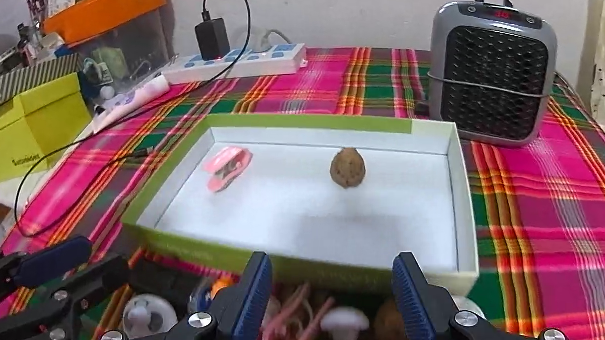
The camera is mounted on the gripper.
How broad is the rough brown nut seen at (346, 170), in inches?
1.1 in
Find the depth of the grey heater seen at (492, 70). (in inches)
8.8 in
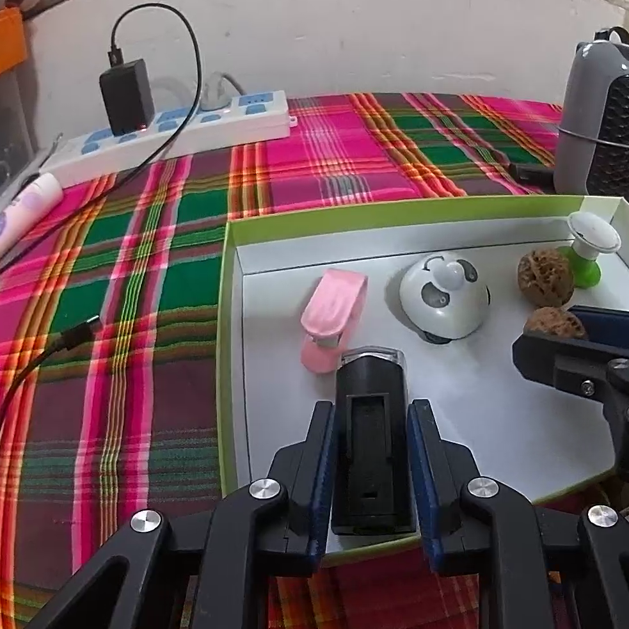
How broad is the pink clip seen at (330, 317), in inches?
0.8 in
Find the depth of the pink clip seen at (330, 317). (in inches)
5.9 in
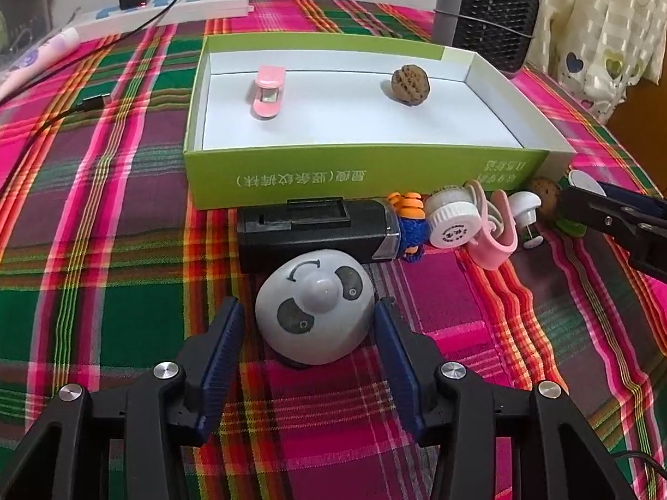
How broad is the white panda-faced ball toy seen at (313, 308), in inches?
1.7 in
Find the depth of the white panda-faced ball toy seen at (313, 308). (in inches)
4.3 in
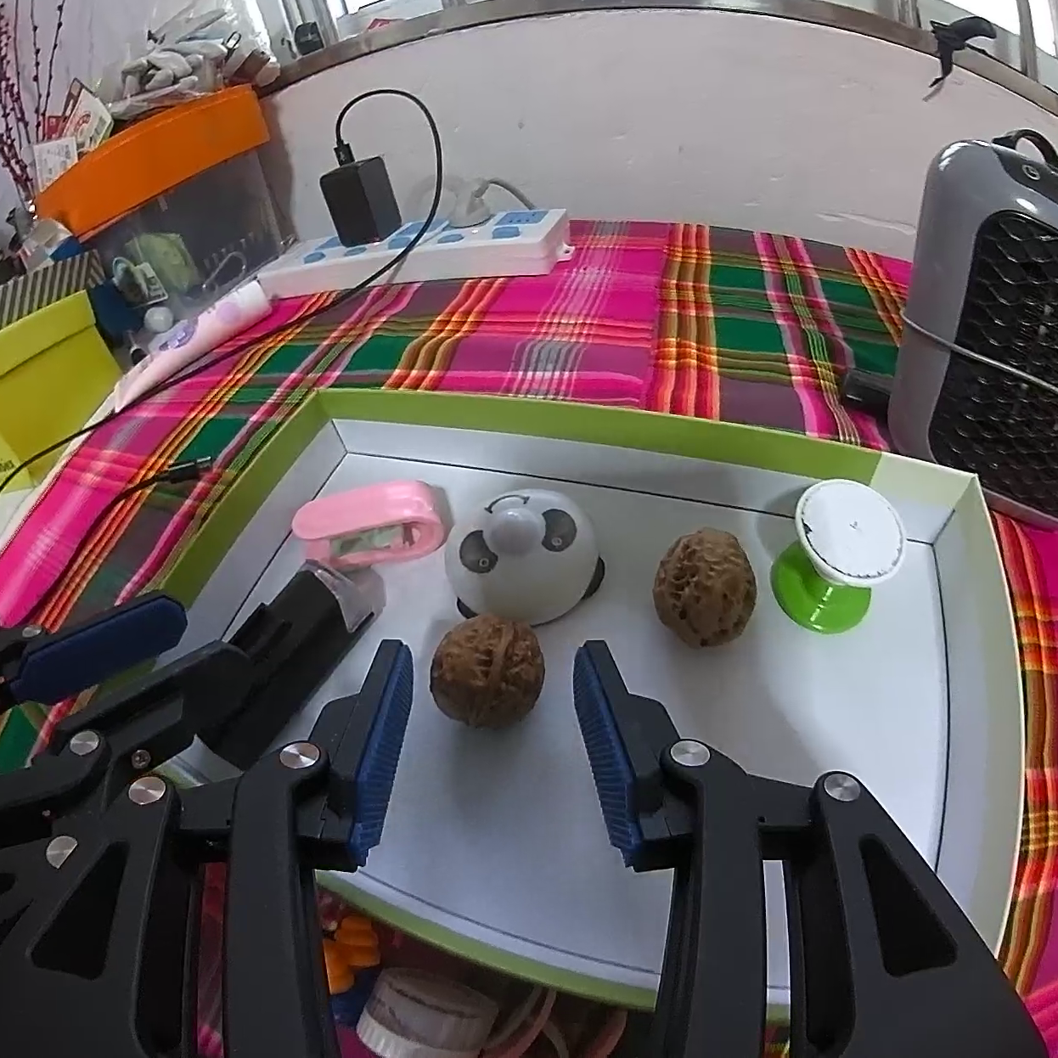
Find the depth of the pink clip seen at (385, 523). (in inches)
6.2 in
